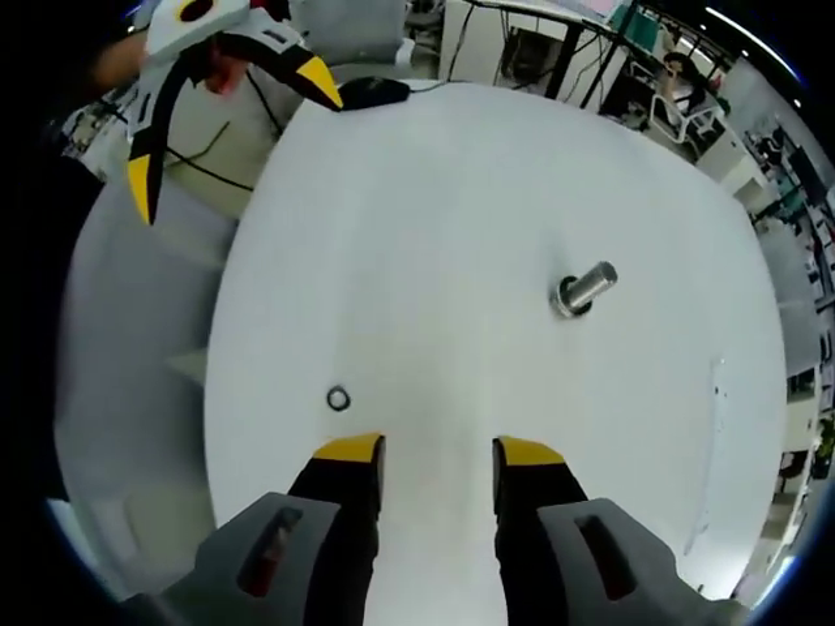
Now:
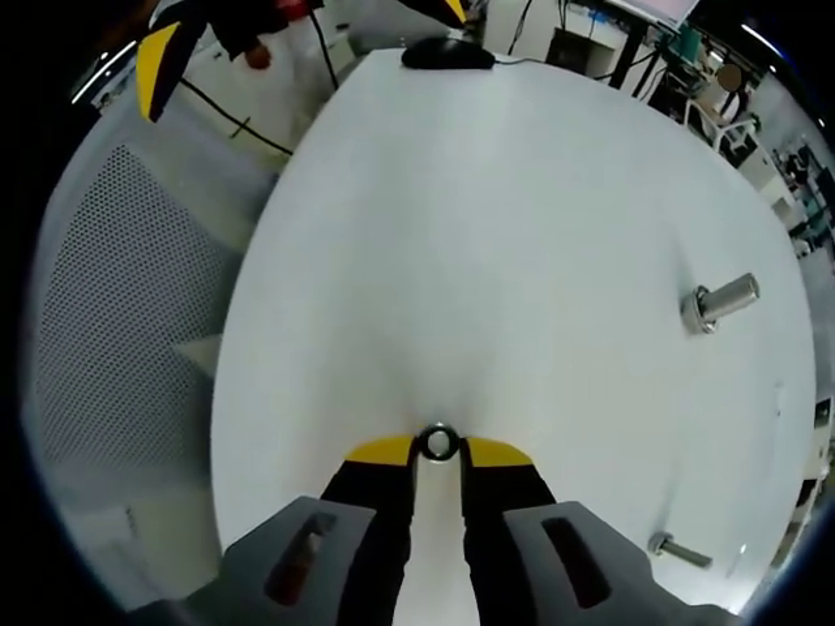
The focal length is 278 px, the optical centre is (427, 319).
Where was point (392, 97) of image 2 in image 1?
[320, 146]
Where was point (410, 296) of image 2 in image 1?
[321, 307]
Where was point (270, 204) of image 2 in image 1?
[236, 247]
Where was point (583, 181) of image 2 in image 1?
[461, 203]
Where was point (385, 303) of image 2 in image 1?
[307, 312]
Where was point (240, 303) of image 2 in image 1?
[222, 318]
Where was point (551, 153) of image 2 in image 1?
[437, 182]
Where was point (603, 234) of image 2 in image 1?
[469, 245]
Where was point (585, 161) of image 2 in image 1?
[468, 182]
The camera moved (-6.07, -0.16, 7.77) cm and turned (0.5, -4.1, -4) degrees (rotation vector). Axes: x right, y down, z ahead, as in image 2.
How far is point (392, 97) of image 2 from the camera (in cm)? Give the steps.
Match in image 1: (320, 146)
Lens distortion: too large to triangulate
Estimated depth ≈ 19.8 cm
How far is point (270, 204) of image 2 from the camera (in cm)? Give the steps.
Match in image 1: (236, 247)
Lens distortion: too large to triangulate
Estimated depth ≈ 16.2 cm
